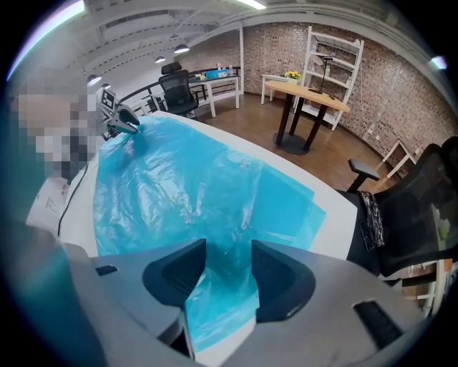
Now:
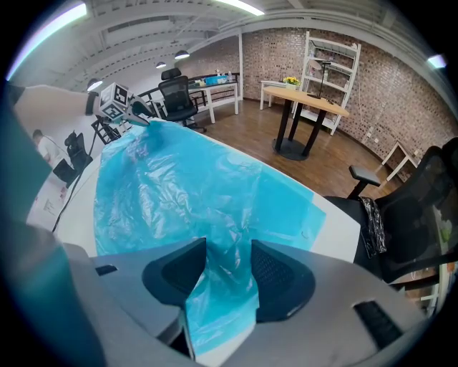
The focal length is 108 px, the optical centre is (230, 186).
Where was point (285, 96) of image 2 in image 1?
[287, 90]
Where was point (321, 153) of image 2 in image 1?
[322, 148]
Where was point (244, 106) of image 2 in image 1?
[245, 100]
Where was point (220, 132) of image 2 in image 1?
[220, 126]
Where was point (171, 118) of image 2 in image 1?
[171, 112]
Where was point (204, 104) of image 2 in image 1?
[204, 98]
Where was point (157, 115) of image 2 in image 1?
[157, 110]
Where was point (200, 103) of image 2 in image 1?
[200, 97]
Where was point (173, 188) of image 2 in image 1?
moved
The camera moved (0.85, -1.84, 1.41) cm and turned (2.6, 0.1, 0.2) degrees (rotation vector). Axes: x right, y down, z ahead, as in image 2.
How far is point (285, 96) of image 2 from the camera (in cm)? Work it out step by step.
Same point in image 1: (287, 90)
Lens distortion: too large to triangulate
Depth ~ 69.9 cm
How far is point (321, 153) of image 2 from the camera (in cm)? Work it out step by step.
Same point in image 1: (322, 148)
Lens distortion: too large to triangulate
Depth ~ 135.6 cm
